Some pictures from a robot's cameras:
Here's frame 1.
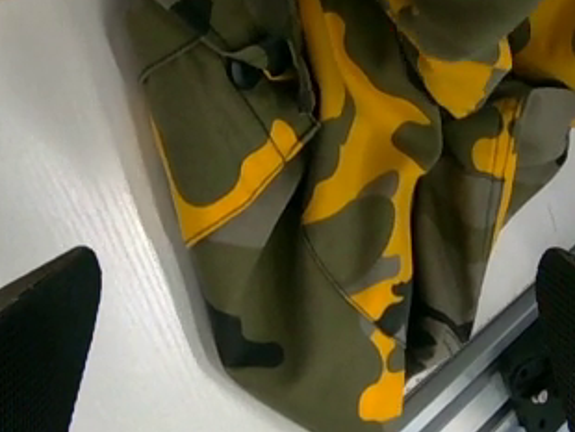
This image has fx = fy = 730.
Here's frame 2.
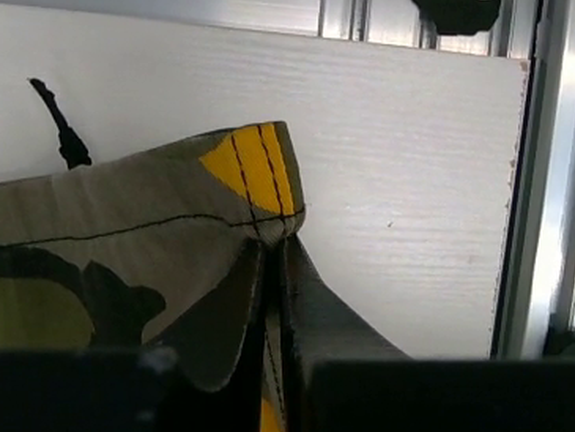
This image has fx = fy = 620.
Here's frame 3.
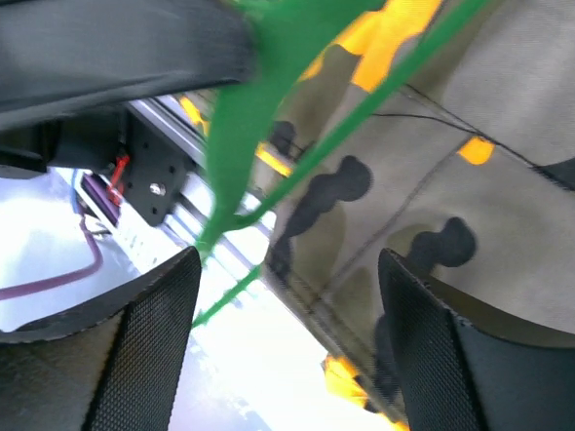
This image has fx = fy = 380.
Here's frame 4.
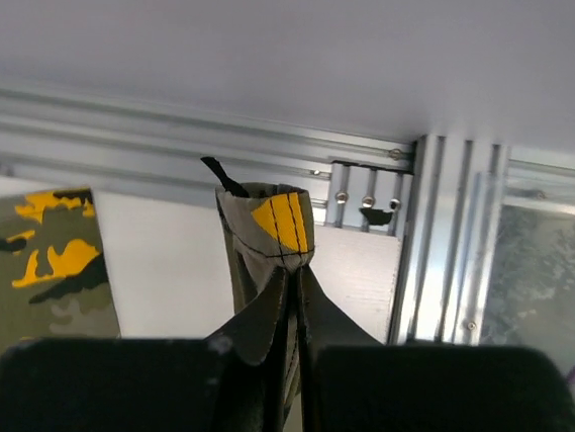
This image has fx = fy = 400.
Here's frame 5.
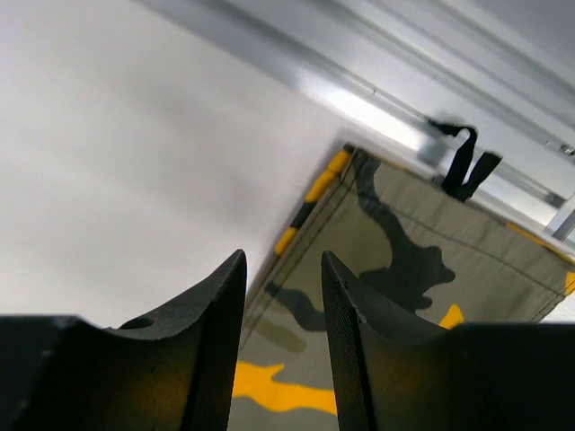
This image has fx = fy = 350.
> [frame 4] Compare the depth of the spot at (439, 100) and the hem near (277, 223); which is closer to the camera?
The hem near (277, 223)
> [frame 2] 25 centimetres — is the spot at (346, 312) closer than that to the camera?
Yes
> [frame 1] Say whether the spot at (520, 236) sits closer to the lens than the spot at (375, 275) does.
No
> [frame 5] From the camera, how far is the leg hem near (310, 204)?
~21.4 centimetres
